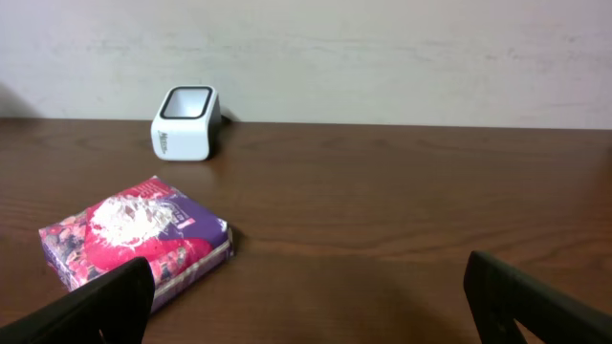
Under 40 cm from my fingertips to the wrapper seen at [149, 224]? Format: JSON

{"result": true}

